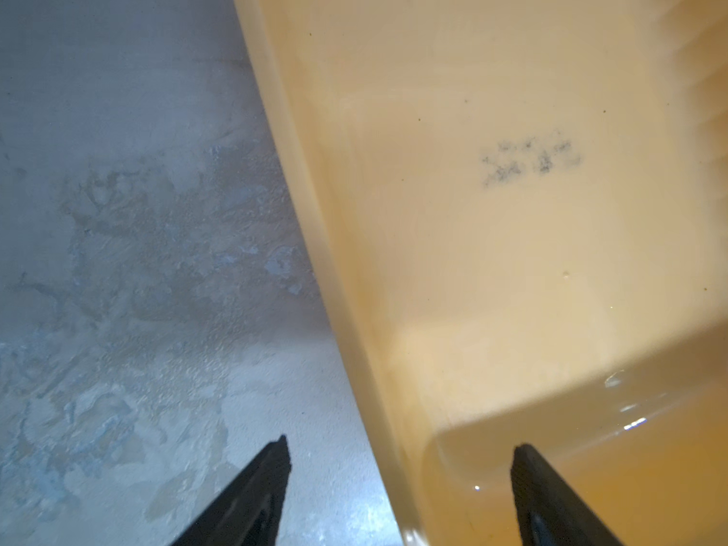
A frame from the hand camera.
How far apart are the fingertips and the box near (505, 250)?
4.7 inches
